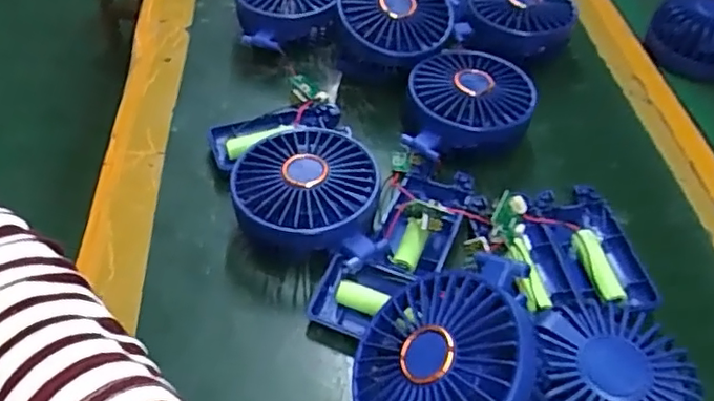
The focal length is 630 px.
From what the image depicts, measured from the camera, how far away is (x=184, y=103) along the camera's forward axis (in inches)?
19.04

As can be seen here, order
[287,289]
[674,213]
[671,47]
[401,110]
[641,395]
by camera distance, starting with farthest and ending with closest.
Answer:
[671,47]
[401,110]
[674,213]
[287,289]
[641,395]

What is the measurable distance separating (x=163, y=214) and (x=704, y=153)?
38.3 cm

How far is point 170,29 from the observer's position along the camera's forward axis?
54.1 centimetres

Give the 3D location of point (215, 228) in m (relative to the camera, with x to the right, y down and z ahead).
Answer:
(-0.088, 0.017, 0.389)

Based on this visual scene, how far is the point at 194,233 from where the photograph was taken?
0.39 metres

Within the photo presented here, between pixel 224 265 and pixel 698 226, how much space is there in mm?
302

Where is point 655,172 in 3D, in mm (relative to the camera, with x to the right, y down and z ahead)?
(209, -19, 439)

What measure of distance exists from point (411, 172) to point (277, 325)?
0.14m

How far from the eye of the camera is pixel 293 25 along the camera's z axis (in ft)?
1.64

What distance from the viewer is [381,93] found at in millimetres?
481

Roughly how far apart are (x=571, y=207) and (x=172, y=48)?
34.1 centimetres

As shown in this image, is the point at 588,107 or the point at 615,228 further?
the point at 588,107

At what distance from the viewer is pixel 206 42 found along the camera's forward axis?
1.784 ft

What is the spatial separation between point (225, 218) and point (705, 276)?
0.29 metres

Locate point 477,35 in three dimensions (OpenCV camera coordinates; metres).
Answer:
(0.097, -0.134, 0.507)

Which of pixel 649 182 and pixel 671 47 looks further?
pixel 671 47

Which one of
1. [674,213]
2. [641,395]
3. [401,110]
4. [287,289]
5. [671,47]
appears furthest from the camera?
[671,47]

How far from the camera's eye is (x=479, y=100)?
1.374 ft

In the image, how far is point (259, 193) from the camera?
0.37 meters

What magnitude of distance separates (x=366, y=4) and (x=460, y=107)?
0.11 metres

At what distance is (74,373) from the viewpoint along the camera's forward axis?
8.56 inches
